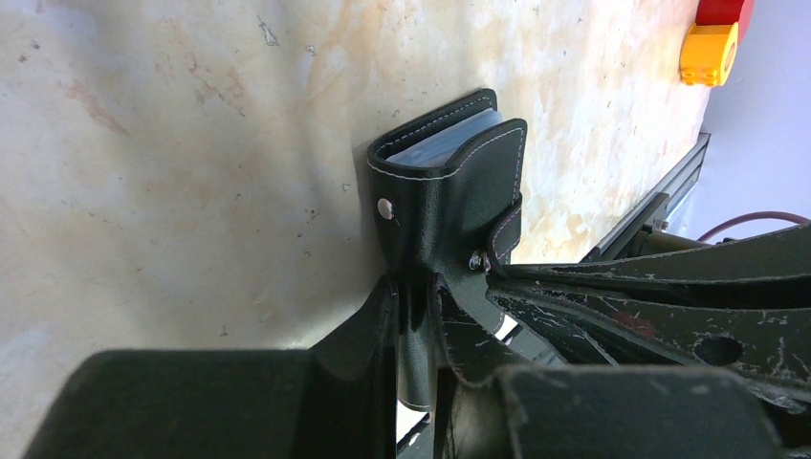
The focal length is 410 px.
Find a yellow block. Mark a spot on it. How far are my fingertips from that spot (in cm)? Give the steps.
Where the fingertips would meet: pixel (412, 283), depth ≈ 14.9 cm
Yellow block: pixel (711, 42), depth ≈ 34.6 cm
Ahead = object depth - fingertip depth = 34.6 - 14.9 = 19.7 cm
Right of the fingertips ≈ 25.3 cm
Down from the fingertips ≈ -17.8 cm
Total distance = √(ahead² + right² + down²) = √(19.7² + 25.3² + (-17.8)²) = 36.7 cm
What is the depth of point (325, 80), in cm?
11.0
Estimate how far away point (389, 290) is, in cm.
12.5
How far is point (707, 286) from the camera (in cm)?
10.7
